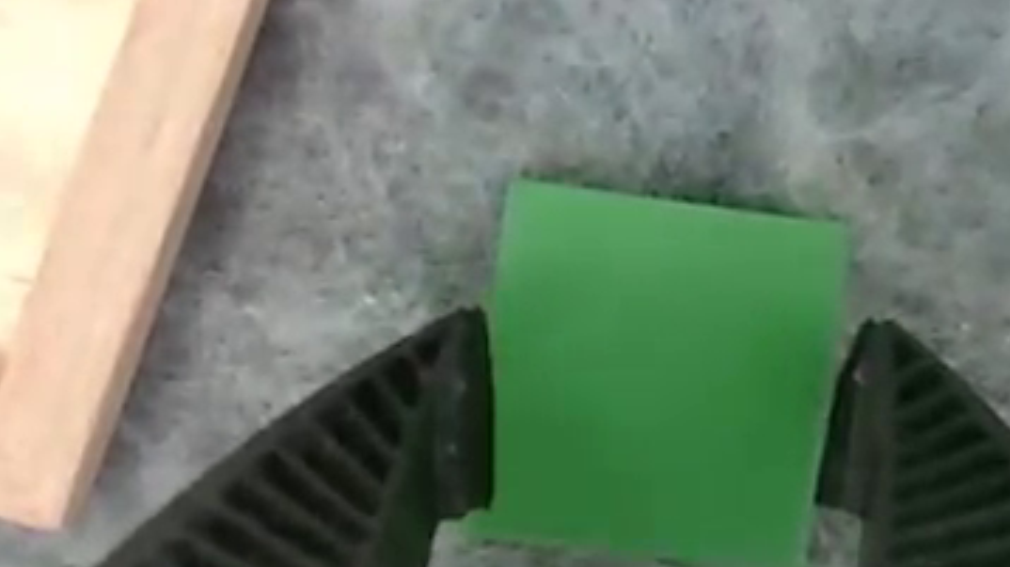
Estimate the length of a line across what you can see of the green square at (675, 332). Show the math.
Actual span: about 3.6 cm
Opposite edges: (646, 557), (692, 205)
Span in the image = sqrt((692 - 646)^2 + (557 - 205)^2) = 355 px
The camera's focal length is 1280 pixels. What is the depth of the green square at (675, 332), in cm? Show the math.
Depth = focal length * actual span / span in the image = 1280 * 3.6 / 355 = 13.0 cm
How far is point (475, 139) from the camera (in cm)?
13.9
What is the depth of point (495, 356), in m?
0.13
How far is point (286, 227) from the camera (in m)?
0.14
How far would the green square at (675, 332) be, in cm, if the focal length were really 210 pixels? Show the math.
Depth = focal length * actual span / span in the image = 210 * 3.6 / 355 = 2.1 cm
